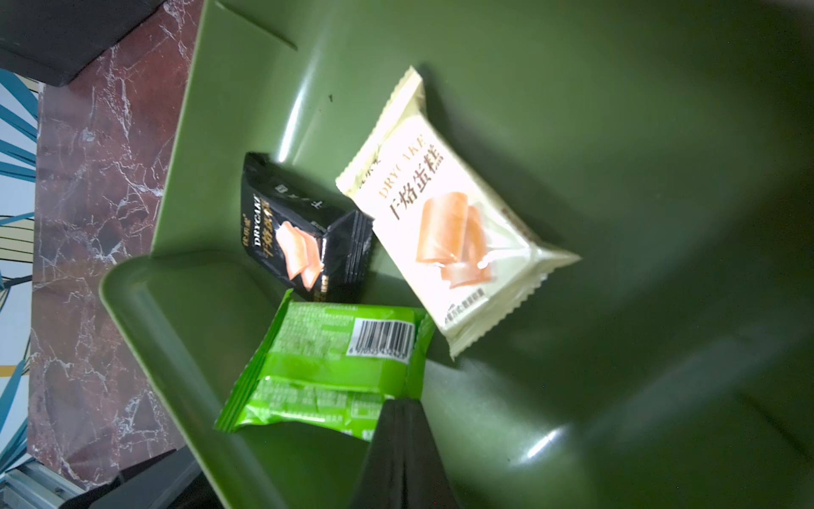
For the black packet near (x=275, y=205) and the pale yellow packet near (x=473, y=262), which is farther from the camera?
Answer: the black packet
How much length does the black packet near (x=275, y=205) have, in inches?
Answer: approx. 2.8 in
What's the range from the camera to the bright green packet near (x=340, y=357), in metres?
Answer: approx. 0.108 m
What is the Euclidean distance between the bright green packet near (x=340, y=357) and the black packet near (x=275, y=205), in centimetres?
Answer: approx. 7.0 cm
